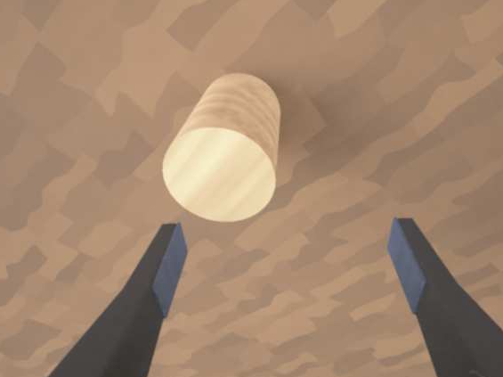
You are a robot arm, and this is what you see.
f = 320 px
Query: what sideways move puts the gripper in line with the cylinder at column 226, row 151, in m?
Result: 0.018 m to the left
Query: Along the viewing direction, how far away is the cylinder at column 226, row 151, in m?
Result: 0.093 m
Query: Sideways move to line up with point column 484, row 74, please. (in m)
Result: 0.079 m to the right
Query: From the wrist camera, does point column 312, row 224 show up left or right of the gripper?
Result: Right
